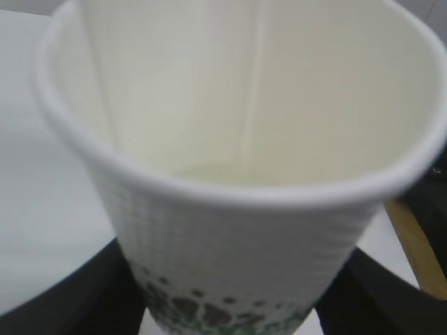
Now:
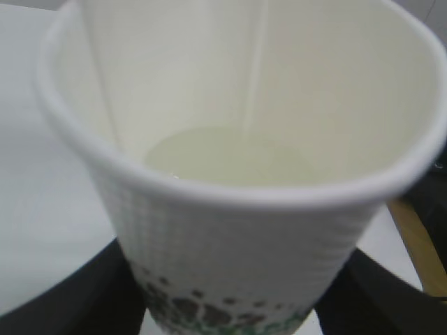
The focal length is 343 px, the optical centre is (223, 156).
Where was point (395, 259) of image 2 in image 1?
[395, 262]
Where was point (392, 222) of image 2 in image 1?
[392, 226]
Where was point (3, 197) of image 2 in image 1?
[3, 200]
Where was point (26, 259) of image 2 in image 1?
[24, 262]
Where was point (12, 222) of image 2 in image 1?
[11, 225]
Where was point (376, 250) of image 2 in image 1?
[376, 253]
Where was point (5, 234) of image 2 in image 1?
[4, 238]
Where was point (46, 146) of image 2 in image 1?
[46, 150]
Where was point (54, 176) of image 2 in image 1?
[53, 179]
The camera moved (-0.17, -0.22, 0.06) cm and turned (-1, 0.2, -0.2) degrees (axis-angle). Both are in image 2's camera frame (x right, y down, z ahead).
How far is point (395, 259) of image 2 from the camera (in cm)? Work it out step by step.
Match in image 1: (395, 262)
Lens distortion: small
Corrected for the turn = (395, 262) rotated by (1, -0.2, 0.2) degrees = (392, 256)
Shift in x = 392 − 395 = -3 px, too small to triangulate
Depth by eye ≈ 24.9 cm
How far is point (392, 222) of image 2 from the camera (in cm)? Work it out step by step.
Match in image 1: (392, 226)
Lens distortion: small
Corrected for the turn = (392, 226) rotated by (1, -0.2, 0.2) degrees = (390, 220)
Shift in x = 390 − 392 = -2 px, too small to triangulate
Depth by eye ≈ 27.3 cm
